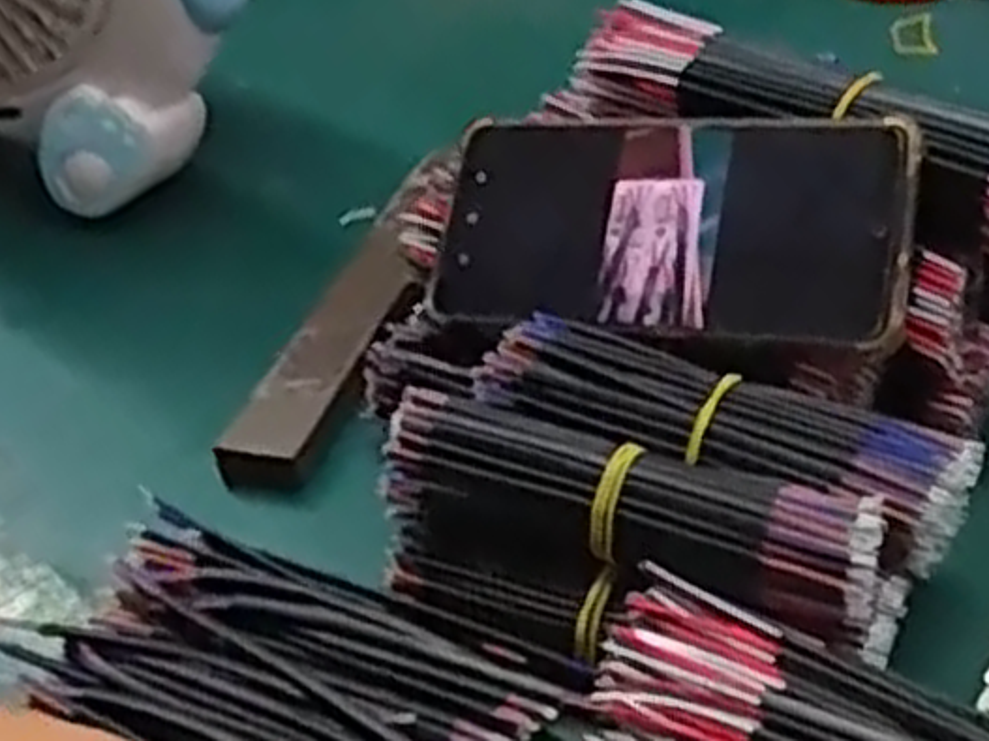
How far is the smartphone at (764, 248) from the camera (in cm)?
46.4
